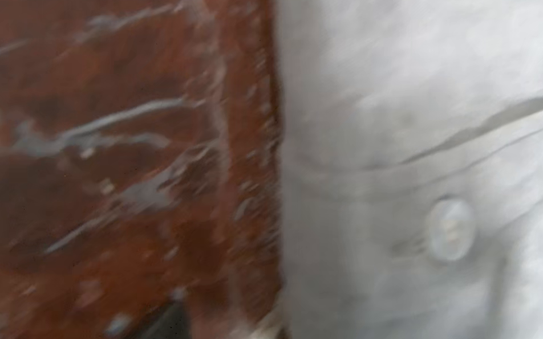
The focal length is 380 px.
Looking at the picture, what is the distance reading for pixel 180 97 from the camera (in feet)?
0.326

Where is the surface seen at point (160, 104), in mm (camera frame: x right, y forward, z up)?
(-25, 99, 15)

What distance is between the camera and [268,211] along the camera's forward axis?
114 mm

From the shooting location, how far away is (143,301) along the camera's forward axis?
0.109m

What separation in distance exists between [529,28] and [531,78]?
15 mm

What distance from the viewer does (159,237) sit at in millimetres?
106

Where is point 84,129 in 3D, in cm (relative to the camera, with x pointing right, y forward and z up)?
(-3.8, 9.6, 0.9)

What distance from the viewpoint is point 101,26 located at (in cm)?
9.2

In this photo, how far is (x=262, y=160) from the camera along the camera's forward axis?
0.110 metres

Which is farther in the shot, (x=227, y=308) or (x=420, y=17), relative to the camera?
(x=227, y=308)

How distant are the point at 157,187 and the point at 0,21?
0.141 feet

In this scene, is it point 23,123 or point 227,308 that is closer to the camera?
point 23,123

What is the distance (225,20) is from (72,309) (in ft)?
0.228

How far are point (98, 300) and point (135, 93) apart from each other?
4.5cm

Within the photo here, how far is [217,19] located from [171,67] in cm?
1.5

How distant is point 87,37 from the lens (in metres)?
0.091

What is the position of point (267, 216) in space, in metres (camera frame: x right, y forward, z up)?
(0.000, 0.114, -0.012)

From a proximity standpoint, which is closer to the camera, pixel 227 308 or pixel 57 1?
pixel 57 1

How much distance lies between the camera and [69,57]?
0.091m

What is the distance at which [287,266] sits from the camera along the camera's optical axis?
116 millimetres
